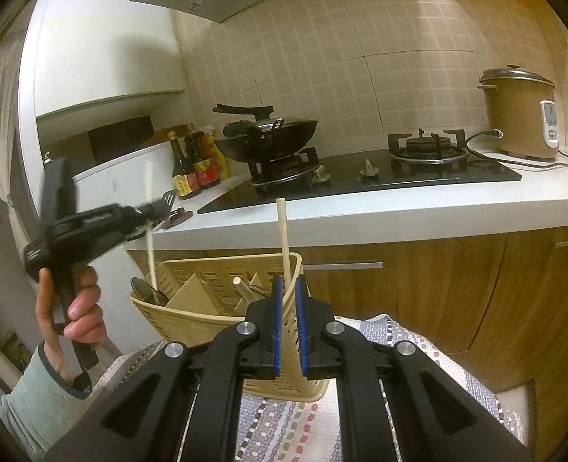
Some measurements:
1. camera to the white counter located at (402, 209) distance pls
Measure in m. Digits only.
0.279
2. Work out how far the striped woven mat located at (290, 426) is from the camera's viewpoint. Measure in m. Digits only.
0.168
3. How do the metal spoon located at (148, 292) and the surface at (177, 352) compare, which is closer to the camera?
surface at (177, 352)
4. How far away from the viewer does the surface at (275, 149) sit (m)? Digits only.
0.558
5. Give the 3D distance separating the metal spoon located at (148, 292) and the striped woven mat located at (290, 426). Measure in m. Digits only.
0.200
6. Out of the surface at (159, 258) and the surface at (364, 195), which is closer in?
surface at (364, 195)
